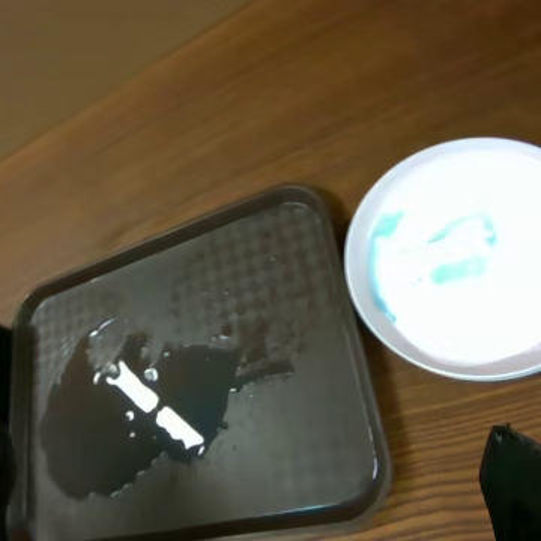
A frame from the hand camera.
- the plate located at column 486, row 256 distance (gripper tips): 13.3 inches.
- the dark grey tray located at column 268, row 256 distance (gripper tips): 14.8 inches.
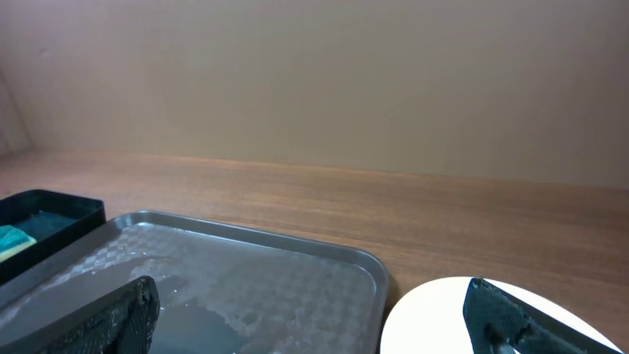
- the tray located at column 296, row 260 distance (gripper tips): 12.0 inches.
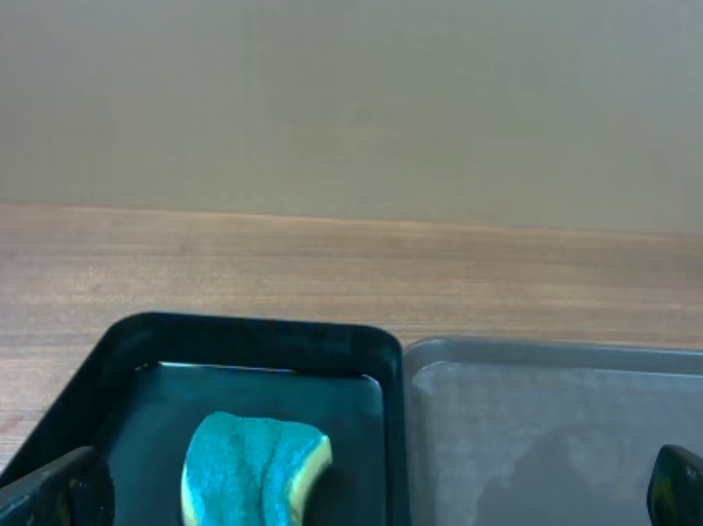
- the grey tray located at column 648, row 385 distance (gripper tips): 14.1 inches.
